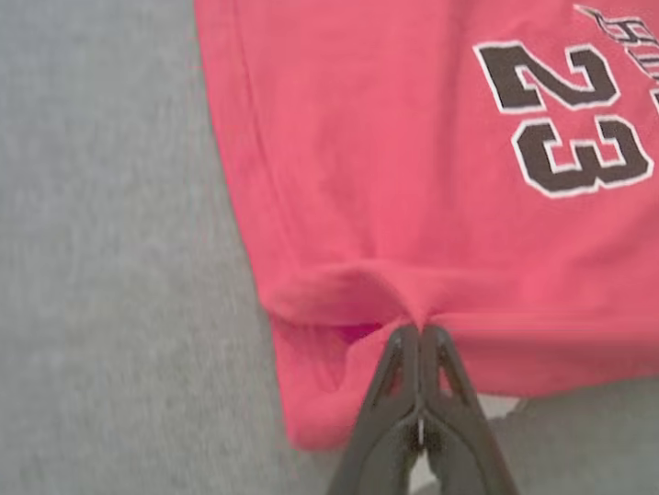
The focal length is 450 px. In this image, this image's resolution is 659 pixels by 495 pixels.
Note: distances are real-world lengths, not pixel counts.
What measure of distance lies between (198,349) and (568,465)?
0.493 ft

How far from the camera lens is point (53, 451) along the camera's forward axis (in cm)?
14.1

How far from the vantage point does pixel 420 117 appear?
7.91 inches

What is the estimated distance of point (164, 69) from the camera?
0.20m

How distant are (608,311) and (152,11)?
0.764ft

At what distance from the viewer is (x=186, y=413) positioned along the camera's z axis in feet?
0.49

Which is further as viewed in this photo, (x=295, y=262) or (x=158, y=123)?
(x=158, y=123)

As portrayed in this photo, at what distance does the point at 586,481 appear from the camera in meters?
0.16

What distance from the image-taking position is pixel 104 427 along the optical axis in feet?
0.48

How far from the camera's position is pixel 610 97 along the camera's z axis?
23.0 centimetres

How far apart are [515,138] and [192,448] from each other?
0.613 feet

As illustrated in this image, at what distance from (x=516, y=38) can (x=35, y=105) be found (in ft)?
0.72

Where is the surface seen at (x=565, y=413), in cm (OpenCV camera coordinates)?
(9.8, 6.9, 16.8)

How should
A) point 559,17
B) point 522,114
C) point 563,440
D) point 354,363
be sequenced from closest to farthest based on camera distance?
point 354,363, point 563,440, point 522,114, point 559,17

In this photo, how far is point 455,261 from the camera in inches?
6.99

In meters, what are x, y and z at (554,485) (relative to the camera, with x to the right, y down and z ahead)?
(0.089, 0.096, 0.159)

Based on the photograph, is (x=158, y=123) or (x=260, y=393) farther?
(x=158, y=123)

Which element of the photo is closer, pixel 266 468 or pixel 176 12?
pixel 266 468

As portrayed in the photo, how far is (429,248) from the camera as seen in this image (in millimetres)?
176

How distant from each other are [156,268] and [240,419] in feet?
0.19

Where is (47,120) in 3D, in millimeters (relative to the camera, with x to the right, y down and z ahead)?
(-99, -45, 185)

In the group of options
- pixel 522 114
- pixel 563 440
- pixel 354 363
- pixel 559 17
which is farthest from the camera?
pixel 559 17
